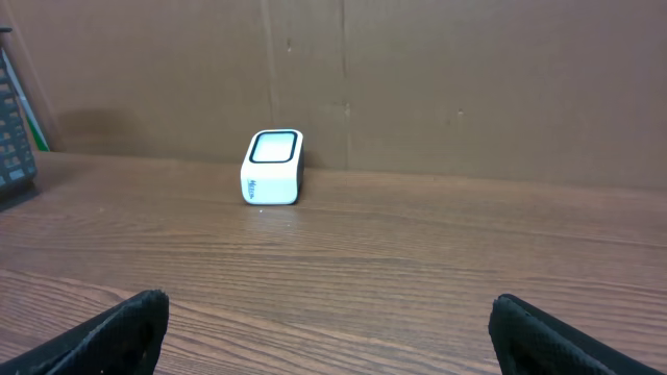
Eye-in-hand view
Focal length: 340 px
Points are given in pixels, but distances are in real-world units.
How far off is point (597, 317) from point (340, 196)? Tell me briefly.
The distance from point (340, 196) to point (597, 317) is 35.1 centimeters.

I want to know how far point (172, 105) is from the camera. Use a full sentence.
Relative to the camera, point (172, 105) sits at a depth of 71.3 centimeters.

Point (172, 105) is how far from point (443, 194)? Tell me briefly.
The estimated distance from point (172, 105) to point (443, 194) is 57.3 centimeters.

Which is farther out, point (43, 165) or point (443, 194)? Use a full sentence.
Ranking point (43, 165) and point (443, 194) by depth, the farther comes out as point (43, 165).

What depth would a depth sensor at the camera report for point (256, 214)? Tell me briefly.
The range from the camera to point (256, 214) is 51.4 centimeters.

